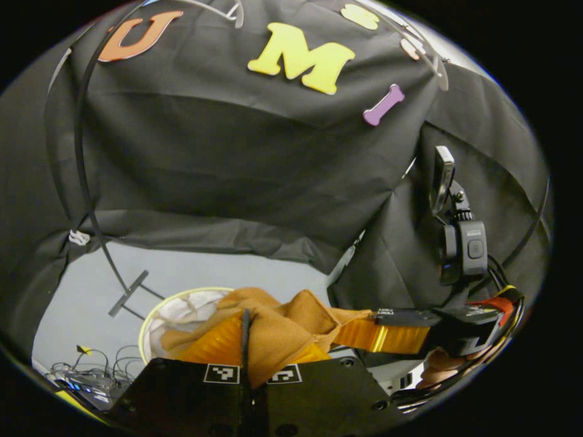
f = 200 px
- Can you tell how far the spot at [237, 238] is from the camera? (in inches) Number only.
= 40.1
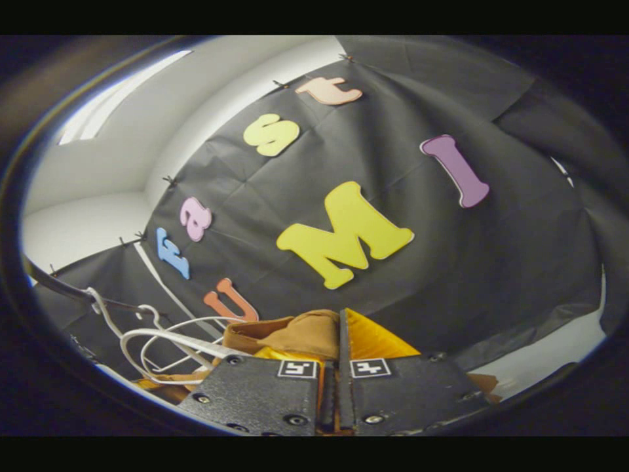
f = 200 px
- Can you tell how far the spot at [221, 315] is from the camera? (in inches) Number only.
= 31.2
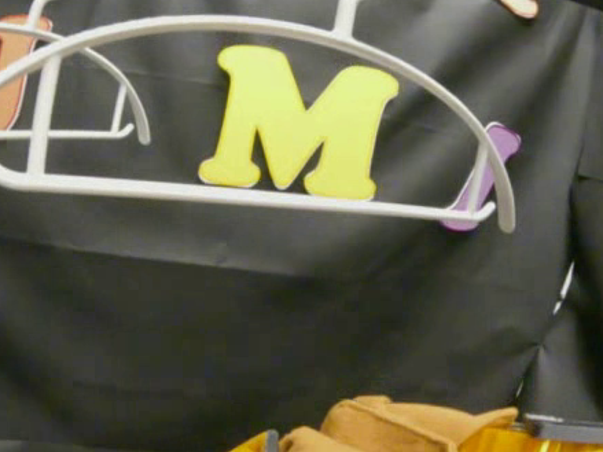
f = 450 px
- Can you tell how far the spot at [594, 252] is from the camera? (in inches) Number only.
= 32.7
